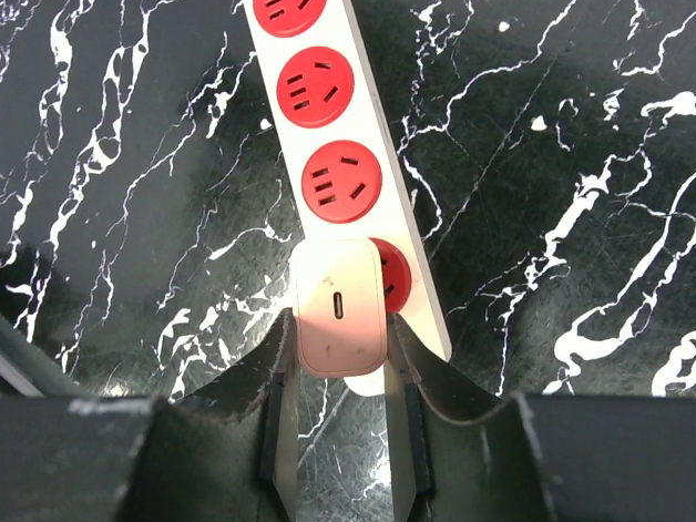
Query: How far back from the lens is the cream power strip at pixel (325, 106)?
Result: 19.1 cm or so.
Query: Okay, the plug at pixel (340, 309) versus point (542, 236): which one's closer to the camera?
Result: It looks like the plug at pixel (340, 309) is nearer.
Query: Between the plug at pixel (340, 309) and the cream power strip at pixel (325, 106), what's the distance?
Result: They're about 10.2 cm apart.
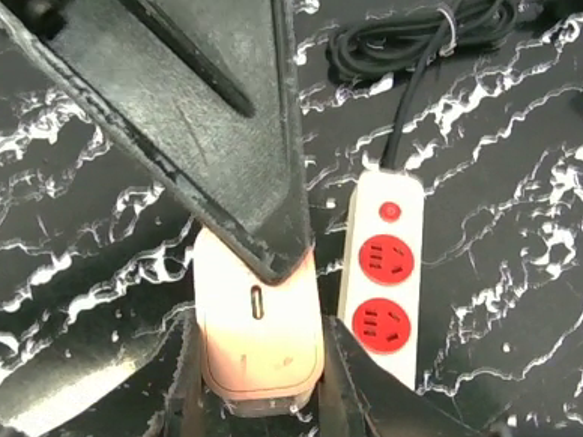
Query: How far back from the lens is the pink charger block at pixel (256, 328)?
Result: 12.8 cm or so.
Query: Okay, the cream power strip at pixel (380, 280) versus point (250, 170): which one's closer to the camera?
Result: It looks like point (250, 170) is nearer.
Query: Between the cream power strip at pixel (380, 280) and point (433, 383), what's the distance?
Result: They're about 7.7 cm apart.
